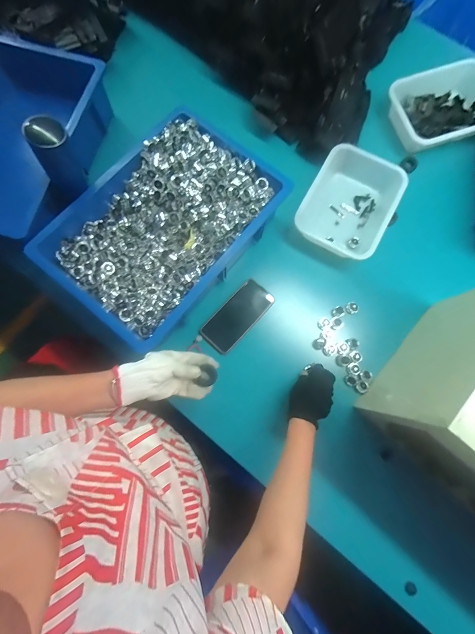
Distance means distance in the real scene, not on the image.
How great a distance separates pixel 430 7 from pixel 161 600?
69.98 inches

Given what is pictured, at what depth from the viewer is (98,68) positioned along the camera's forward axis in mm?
653

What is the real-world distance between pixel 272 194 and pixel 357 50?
41.4cm

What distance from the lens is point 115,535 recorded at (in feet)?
0.772

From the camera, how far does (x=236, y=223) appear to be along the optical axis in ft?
1.883

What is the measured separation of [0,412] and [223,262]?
15.32 inches

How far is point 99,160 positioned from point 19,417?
70.4 centimetres

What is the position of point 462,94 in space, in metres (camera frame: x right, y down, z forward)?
(0.612, -0.605, 0.762)

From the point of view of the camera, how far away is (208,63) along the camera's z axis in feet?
2.605

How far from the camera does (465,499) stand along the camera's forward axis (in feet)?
1.671

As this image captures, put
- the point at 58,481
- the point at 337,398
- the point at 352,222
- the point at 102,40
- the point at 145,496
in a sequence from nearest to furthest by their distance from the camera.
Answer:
the point at 58,481, the point at 145,496, the point at 337,398, the point at 352,222, the point at 102,40

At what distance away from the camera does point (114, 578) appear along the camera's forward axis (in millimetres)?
208

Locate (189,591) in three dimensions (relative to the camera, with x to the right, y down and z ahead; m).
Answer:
(-0.040, 0.228, 0.233)

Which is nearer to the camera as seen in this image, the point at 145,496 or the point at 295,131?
the point at 145,496

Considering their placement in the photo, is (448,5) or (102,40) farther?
(448,5)

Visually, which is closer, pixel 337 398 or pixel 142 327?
pixel 142 327

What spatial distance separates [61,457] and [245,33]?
2.983ft

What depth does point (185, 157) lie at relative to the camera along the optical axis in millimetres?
594

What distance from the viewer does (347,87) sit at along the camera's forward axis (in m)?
0.652

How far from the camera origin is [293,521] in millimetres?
364

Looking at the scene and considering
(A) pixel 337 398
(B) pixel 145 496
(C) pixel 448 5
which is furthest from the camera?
(C) pixel 448 5

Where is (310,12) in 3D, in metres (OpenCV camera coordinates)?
(0.154, -0.647, 0.594)

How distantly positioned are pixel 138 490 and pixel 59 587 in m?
0.102
